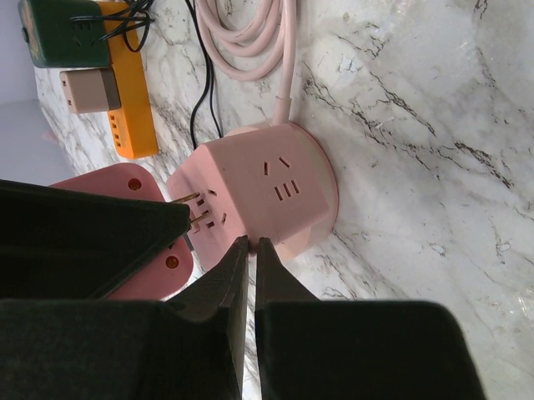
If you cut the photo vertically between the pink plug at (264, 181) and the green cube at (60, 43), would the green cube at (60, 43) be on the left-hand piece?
Yes

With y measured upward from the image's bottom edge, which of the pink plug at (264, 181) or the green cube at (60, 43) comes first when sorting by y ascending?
The pink plug

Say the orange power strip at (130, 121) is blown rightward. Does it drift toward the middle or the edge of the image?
The middle

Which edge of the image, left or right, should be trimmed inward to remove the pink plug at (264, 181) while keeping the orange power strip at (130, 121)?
Right

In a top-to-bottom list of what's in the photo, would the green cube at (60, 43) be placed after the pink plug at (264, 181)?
No

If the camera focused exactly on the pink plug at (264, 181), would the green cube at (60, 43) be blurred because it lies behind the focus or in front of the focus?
Behind the focus

